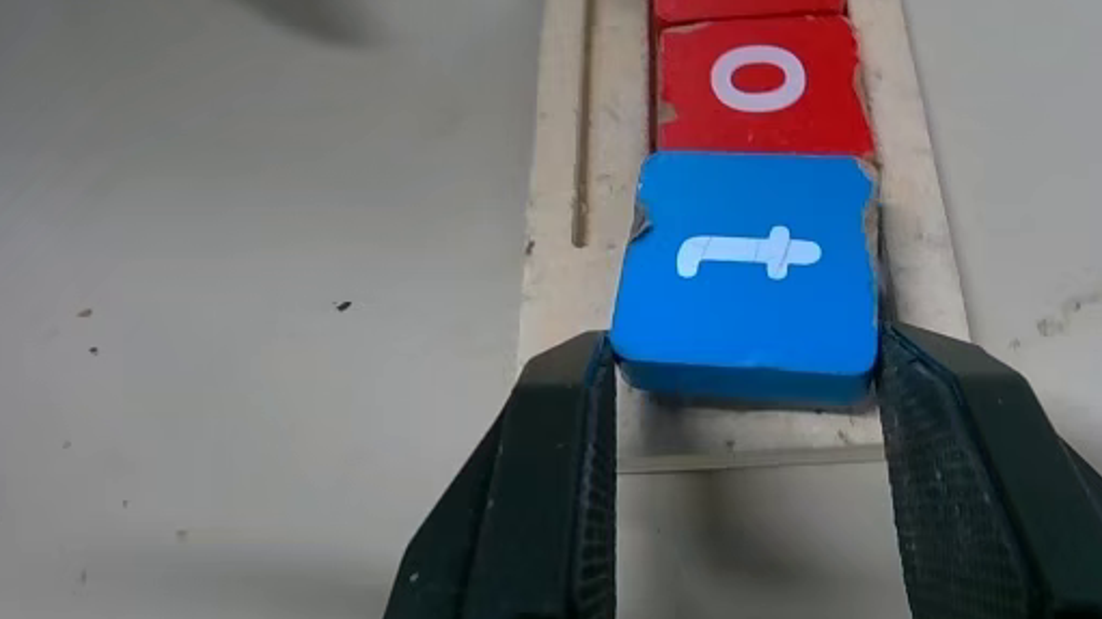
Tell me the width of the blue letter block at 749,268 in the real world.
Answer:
2.8 centimetres
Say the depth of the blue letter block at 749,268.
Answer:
9.5 centimetres
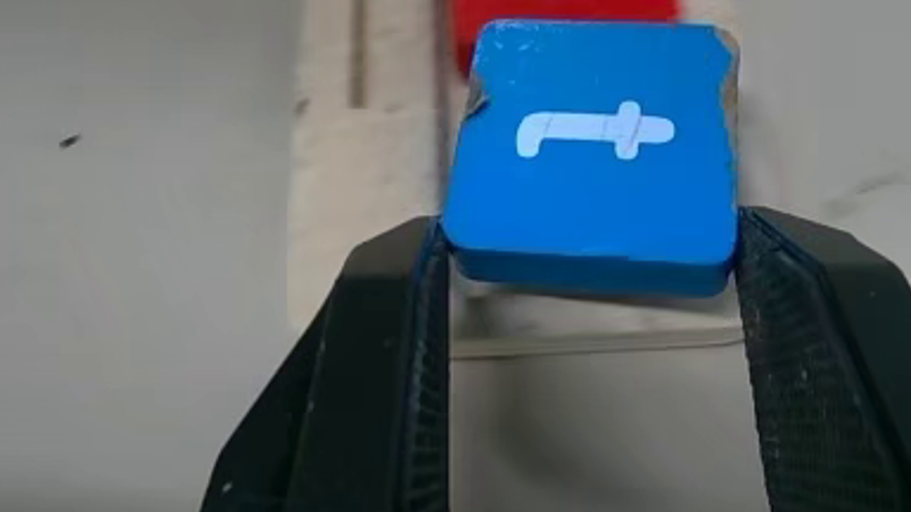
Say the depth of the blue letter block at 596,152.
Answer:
9.6 centimetres
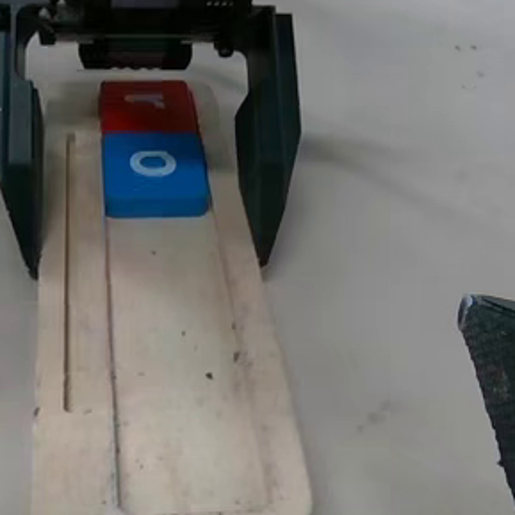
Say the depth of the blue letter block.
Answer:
21.5 centimetres
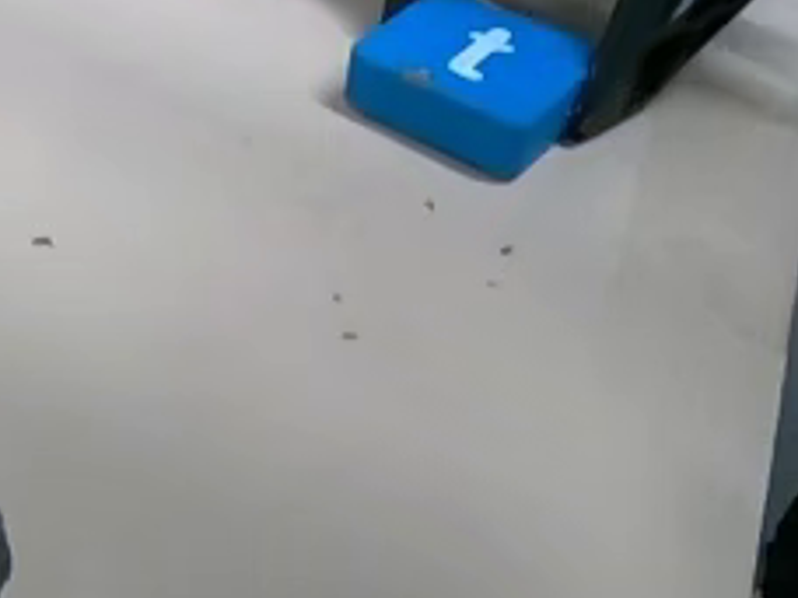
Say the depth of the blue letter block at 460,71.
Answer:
21.0 centimetres
